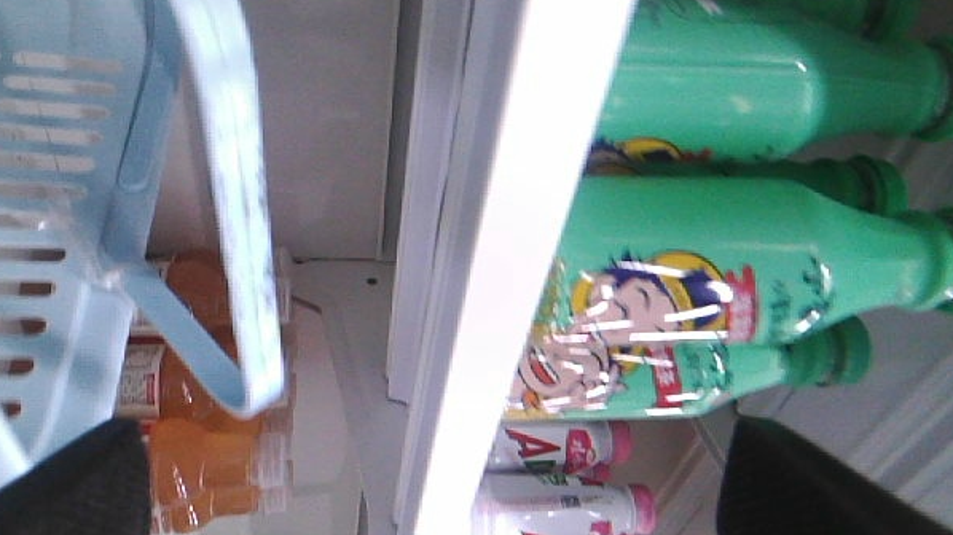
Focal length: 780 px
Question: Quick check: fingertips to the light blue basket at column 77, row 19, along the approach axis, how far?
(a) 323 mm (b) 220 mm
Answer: (a)

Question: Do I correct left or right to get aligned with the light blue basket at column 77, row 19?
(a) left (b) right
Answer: (a)

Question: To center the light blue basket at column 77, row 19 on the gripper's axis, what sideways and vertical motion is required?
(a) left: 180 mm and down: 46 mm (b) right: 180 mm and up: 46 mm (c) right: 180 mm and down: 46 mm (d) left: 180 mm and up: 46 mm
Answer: (d)

